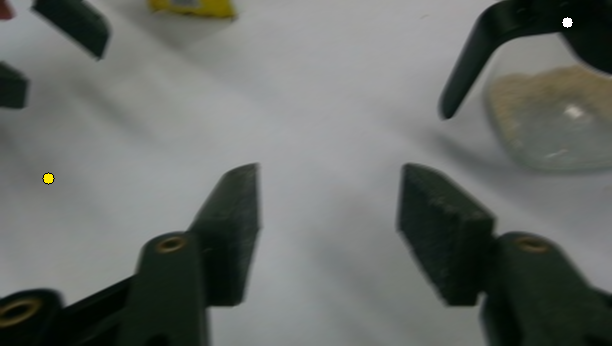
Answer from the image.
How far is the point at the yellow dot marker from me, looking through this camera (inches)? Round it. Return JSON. {"estimate_in": 8}
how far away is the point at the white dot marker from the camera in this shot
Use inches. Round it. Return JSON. {"estimate_in": 5}
